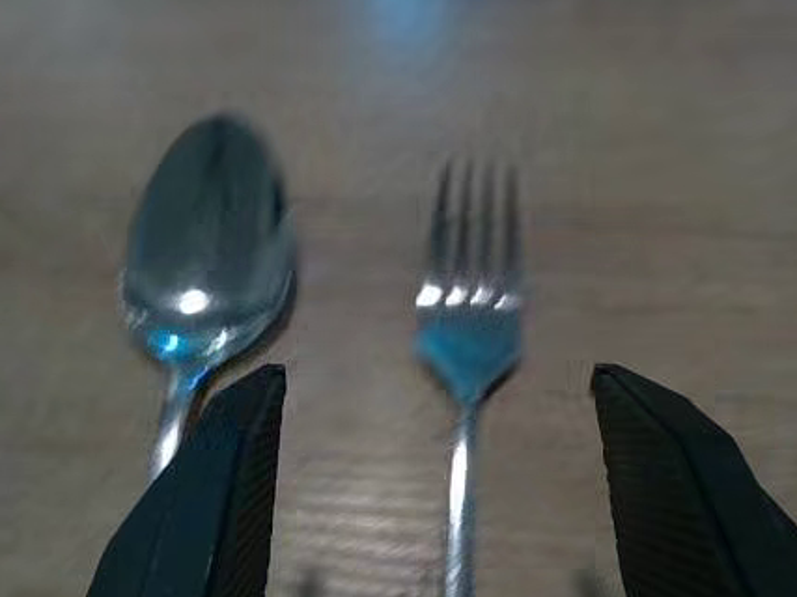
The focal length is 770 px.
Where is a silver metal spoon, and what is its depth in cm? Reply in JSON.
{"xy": [204, 252], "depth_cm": 15.7}
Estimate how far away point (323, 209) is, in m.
0.176
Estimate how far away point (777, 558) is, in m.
0.067
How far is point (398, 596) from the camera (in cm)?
12.5
